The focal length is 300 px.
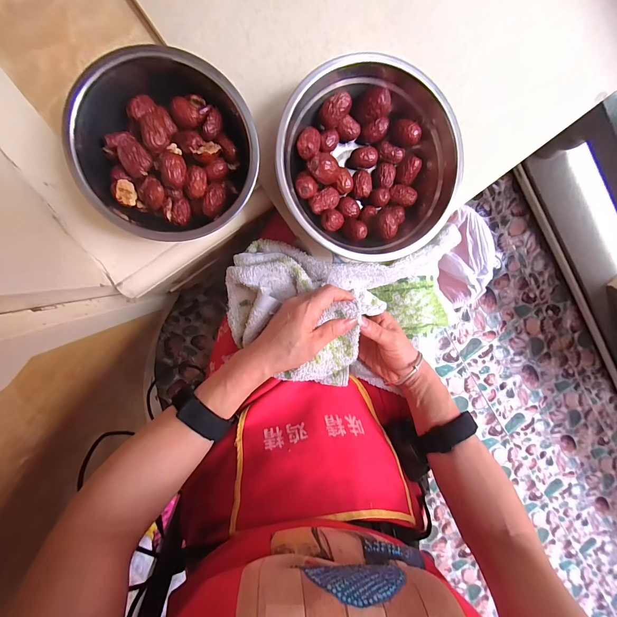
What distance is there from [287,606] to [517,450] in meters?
1.080

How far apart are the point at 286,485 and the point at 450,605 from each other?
0.156 m

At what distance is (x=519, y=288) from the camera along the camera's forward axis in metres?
0.882

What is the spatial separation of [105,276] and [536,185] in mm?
1011

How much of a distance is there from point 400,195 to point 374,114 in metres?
0.087

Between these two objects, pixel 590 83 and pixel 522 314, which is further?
pixel 522 314

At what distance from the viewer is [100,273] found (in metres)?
0.324

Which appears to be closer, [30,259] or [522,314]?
[30,259]

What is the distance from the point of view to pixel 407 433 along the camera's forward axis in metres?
0.373

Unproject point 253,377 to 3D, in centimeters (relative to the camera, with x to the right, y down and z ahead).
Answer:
(-5.5, 6.9, 29.9)

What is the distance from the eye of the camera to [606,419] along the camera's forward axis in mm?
1013

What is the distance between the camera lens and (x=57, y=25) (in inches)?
12.02

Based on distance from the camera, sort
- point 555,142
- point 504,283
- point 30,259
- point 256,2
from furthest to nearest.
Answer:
point 504,283 → point 555,142 → point 256,2 → point 30,259

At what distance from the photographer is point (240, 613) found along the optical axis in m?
0.168

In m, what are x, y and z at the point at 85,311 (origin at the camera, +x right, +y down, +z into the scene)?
(-0.224, 0.003, 0.299)

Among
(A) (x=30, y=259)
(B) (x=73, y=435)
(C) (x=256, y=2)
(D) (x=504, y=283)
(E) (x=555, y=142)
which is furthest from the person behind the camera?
(D) (x=504, y=283)

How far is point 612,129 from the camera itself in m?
0.624

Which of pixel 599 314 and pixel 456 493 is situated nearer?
pixel 456 493

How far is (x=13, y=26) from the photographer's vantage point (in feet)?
0.989

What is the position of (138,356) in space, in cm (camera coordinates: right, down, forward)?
(-31.4, 8.8, 54.9)

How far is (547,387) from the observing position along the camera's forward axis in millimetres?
949

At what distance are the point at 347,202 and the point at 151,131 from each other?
0.204 meters

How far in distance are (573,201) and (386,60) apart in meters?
0.872
